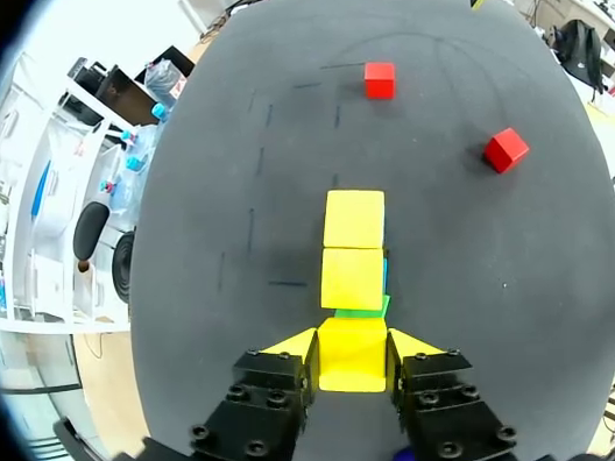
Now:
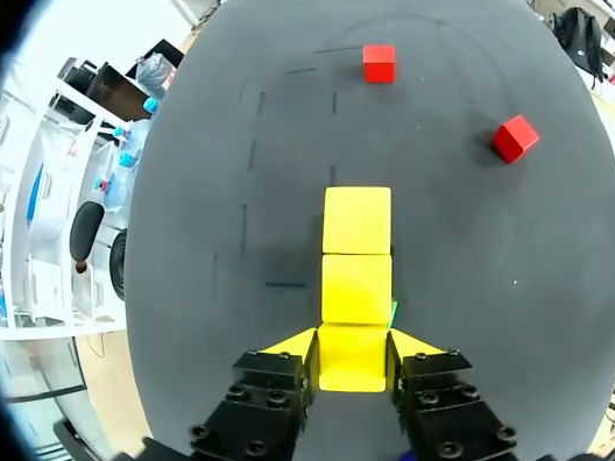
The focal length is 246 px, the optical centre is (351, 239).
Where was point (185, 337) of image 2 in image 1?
[188, 333]
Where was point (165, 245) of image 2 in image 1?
[173, 244]
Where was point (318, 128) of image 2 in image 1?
[322, 140]
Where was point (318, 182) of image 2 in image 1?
[321, 189]
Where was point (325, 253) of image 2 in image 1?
[325, 252]
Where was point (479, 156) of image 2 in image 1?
[472, 167]
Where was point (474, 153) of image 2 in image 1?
[468, 164]
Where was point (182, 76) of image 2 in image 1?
[192, 84]
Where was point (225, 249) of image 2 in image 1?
[231, 250]
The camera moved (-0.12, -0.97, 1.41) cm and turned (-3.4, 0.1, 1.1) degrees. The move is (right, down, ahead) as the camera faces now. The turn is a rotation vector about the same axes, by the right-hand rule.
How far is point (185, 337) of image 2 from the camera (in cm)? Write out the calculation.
In image 1: (188, 333)
Lens distortion: too large to triangulate
Depth ≈ 20.5 cm
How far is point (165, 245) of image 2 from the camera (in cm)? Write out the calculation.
In image 1: (173, 244)
Lens distortion: too large to triangulate
Depth ≈ 22.2 cm
